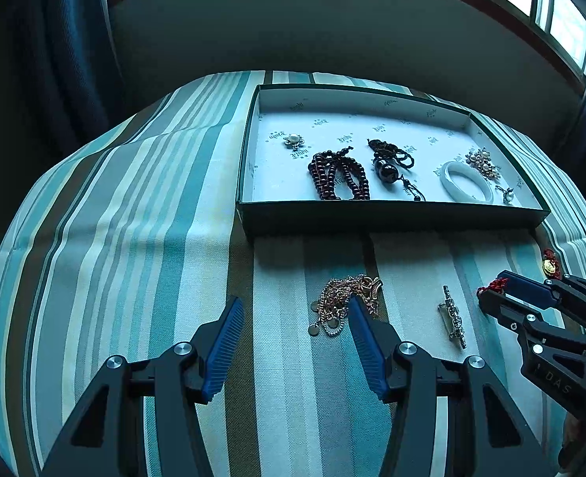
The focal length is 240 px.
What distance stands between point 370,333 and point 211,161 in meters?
0.21

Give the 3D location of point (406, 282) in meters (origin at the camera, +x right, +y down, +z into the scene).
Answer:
(0.078, 0.030, 0.151)

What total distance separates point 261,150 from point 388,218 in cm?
14.1

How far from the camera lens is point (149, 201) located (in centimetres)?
19.1

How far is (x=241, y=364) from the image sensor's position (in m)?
0.12

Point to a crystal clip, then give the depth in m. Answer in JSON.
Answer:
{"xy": [454, 318], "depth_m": 0.125}

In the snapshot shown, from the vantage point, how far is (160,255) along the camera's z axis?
160mm

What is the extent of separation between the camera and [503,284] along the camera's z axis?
0.420 ft

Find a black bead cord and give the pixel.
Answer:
[391, 167]

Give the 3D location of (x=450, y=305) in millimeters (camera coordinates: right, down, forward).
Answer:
(103, 43, 130)

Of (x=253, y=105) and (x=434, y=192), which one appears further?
(x=253, y=105)

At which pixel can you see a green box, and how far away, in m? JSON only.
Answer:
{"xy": [391, 218], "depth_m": 0.157}

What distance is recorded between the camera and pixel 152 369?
0.07 meters

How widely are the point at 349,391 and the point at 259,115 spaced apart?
292mm

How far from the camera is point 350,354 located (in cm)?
12.5

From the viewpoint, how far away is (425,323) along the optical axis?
0.13 meters

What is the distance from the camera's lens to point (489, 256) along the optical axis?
16.3 cm

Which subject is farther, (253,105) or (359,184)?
(253,105)

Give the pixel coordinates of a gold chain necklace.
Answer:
(344,299)
